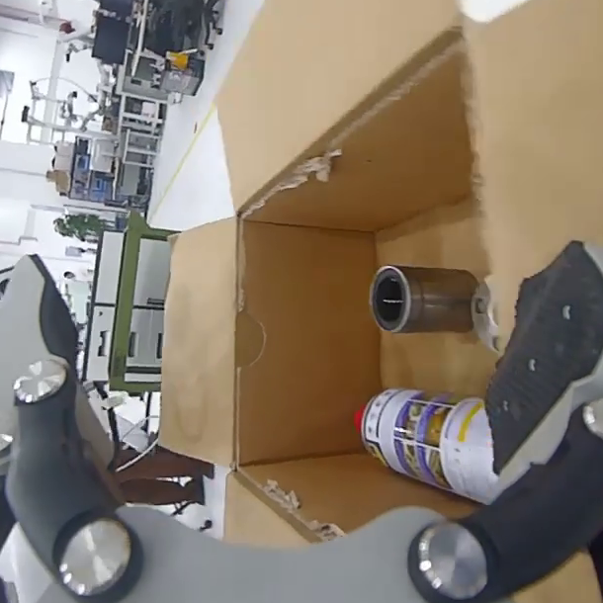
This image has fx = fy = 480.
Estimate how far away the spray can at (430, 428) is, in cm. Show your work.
Real size ≈ 5.9 cm
Edge pixels: (423, 481), (436, 393)
Size in the image = sqrt((436 - 423)^2 + (481 - 393)^2) = 89 px
Distance = focal length * real size / size in the image = 480 * 5.9 / 89 = 31.8 cm
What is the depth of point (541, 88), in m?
0.147
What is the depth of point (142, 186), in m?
6.186
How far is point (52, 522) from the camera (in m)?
0.063
